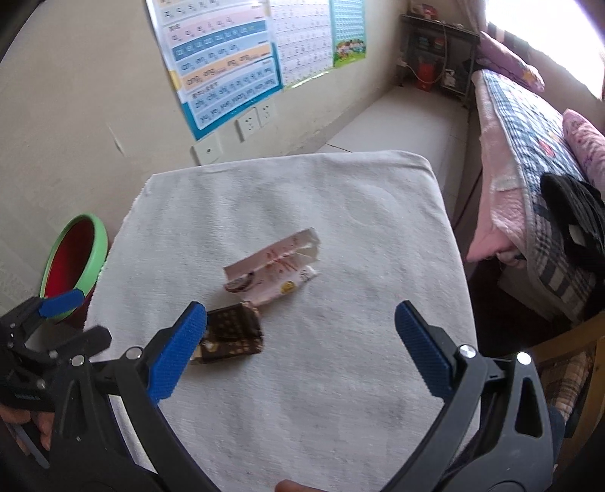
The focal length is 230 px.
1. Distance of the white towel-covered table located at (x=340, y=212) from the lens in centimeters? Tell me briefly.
Roughly 30.2 cm from the viewpoint.
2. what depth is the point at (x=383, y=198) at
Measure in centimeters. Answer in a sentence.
The depth is 30.8 cm.
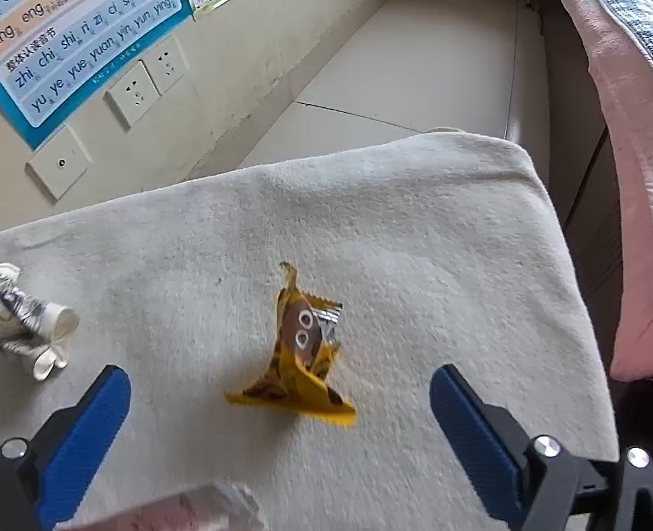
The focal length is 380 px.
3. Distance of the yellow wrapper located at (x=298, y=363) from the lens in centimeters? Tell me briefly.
Roughly 13.6 cm from the viewpoint.
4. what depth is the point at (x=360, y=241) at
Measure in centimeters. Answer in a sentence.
The depth is 20.5 cm.
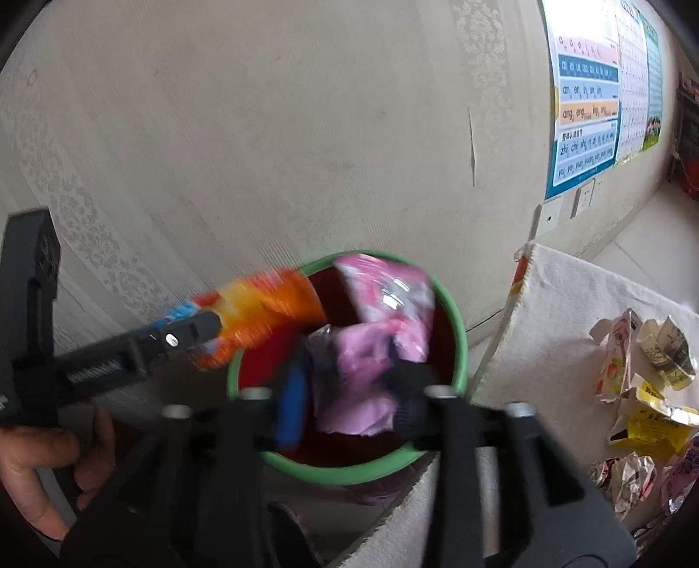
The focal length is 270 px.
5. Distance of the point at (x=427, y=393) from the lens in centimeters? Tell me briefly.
Roughly 8.3 cm from the viewpoint.
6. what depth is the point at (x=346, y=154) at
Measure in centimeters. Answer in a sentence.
The depth is 26.0 cm.
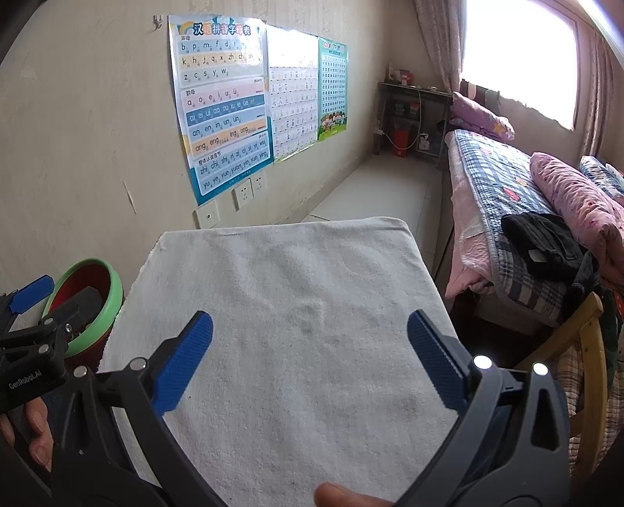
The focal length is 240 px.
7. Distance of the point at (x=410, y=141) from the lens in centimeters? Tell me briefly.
Roughly 202.9 cm from the viewpoint.
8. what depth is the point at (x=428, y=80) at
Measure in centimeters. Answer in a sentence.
The depth is 175.5 cm.
